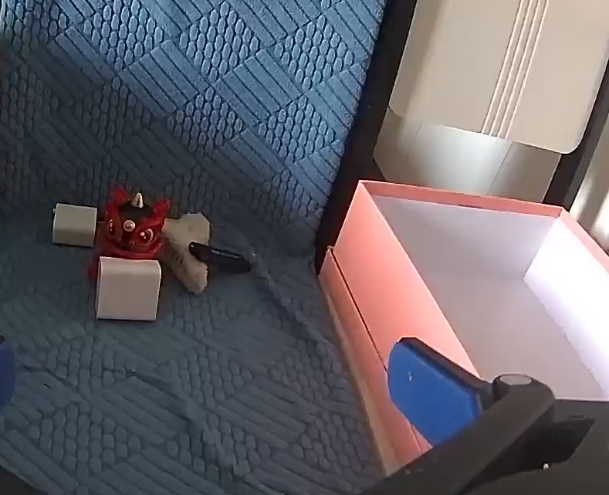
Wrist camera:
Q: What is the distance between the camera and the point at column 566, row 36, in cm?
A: I'd estimate 57.5 centimeters.
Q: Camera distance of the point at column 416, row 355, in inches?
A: I'd say 5.0 inches.
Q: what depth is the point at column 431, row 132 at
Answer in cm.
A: The camera is 138.9 centimeters from the point at column 431, row 132.
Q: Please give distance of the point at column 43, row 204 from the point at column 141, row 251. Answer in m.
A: Looks like 0.149 meters.
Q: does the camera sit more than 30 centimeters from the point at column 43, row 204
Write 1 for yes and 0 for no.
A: 1
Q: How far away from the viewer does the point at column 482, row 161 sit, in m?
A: I'd say 1.165 meters.
